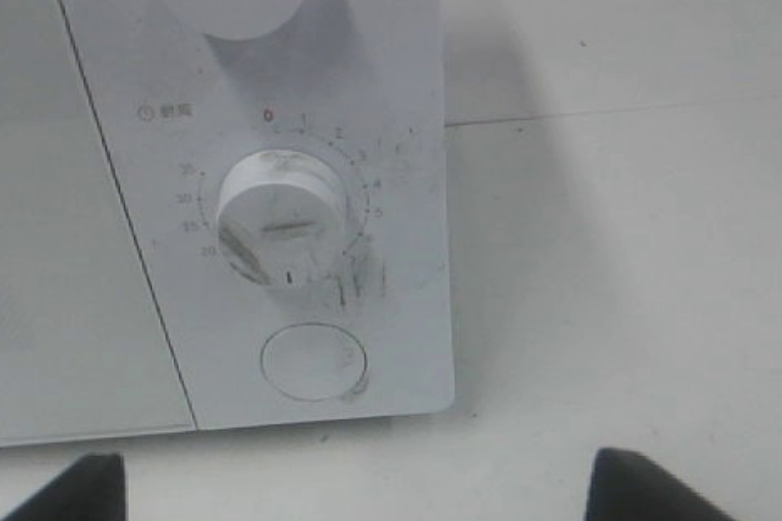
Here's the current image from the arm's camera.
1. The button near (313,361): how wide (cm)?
3.5cm, roughly.
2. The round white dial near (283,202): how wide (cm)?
3.5cm, roughly.
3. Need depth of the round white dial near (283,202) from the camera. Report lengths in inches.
Maybe 8.8in.
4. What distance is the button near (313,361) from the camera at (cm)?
I'd say 28.0cm.
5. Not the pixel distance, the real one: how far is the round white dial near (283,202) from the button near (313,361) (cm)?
Roughly 7.4cm.
